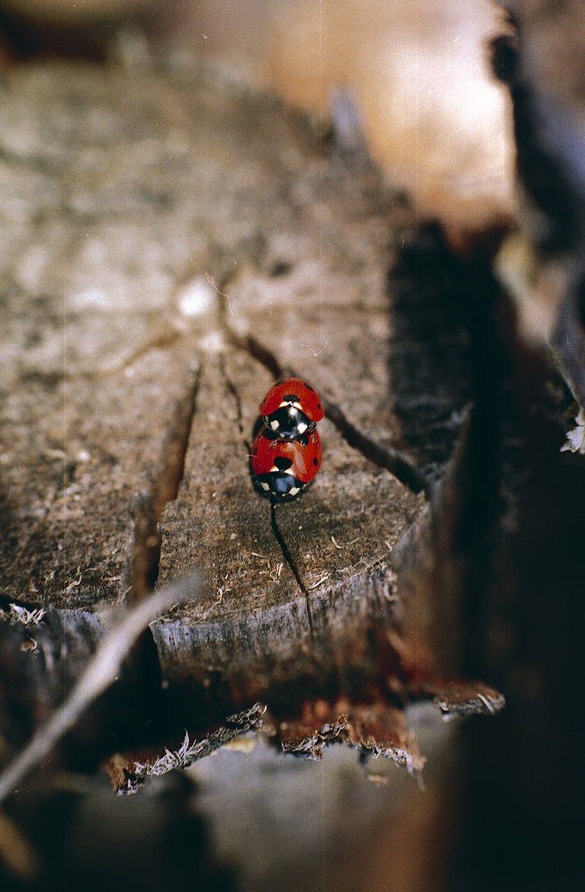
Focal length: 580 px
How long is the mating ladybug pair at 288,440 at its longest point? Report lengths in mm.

10 millimeters

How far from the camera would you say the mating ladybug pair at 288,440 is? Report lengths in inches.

1.9 inches

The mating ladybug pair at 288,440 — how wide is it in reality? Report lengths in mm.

5 millimeters

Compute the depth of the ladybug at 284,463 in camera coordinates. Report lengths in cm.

4.4 centimeters

